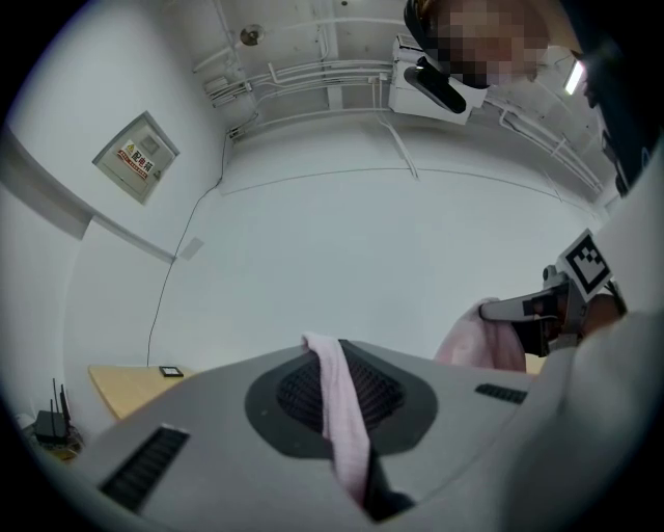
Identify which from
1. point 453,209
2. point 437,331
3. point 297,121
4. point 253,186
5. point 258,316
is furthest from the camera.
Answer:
point 297,121

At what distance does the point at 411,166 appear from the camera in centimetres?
101.3

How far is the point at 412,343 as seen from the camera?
0.637m

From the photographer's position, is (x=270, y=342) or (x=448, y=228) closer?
(x=270, y=342)

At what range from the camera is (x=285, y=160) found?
47.55 inches

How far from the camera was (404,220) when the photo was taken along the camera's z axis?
0.870 meters

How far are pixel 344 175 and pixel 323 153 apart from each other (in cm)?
37.5

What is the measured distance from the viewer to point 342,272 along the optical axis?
798 mm

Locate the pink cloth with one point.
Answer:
[341, 416]

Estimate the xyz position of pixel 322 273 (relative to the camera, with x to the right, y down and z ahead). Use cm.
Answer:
(-5.7, 4.9, 80.7)

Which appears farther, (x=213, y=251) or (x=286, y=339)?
(x=213, y=251)

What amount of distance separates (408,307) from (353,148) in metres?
1.326

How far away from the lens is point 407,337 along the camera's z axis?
65.2cm

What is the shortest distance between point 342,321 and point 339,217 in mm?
591

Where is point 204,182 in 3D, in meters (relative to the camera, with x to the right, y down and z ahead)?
(-1.123, -0.720, 1.051)

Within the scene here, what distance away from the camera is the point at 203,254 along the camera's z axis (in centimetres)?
94.7

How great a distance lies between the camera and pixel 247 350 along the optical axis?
2.283 feet

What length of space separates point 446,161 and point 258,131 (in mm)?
1935
